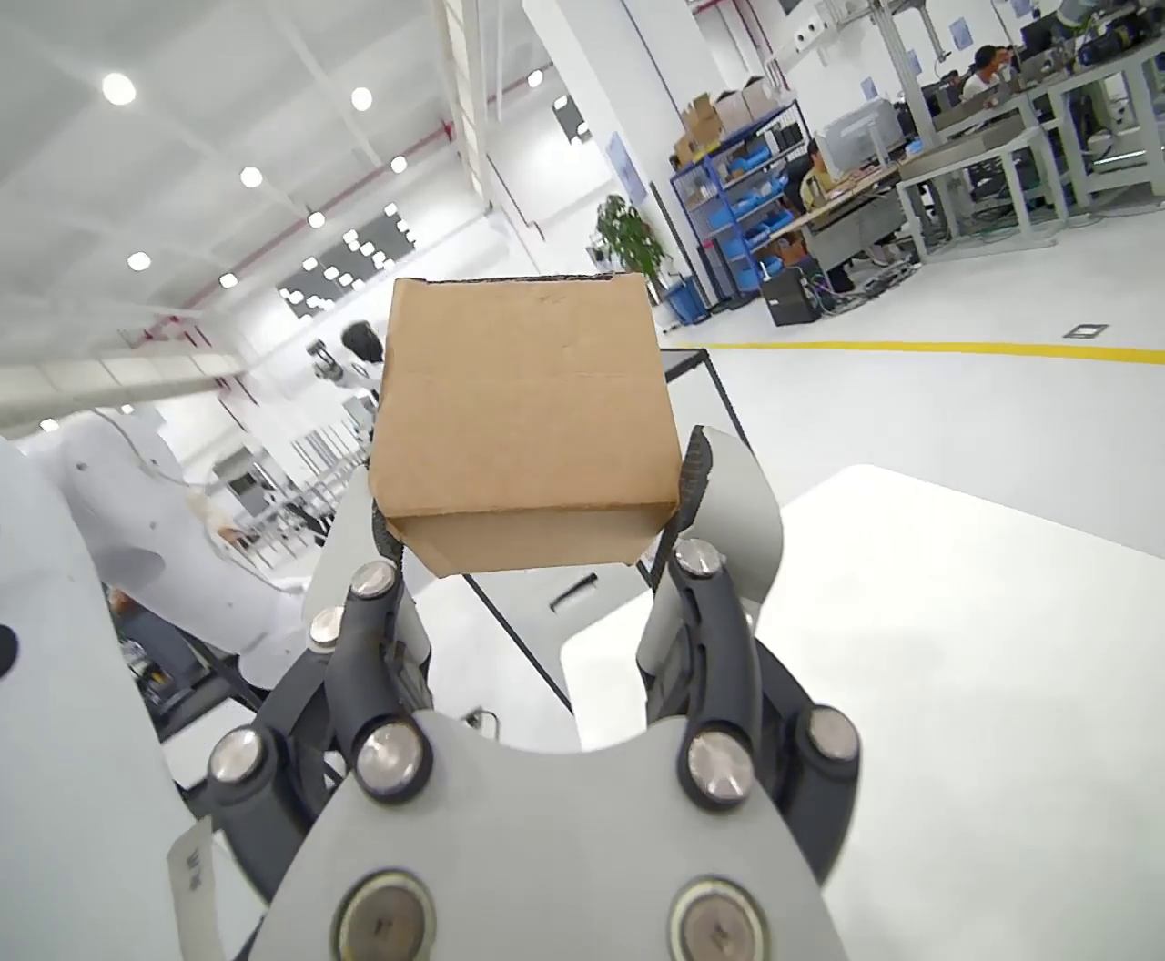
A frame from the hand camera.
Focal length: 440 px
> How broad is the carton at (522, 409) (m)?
About 0.079 m across.
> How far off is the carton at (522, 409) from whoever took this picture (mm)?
Approximately 119 mm.
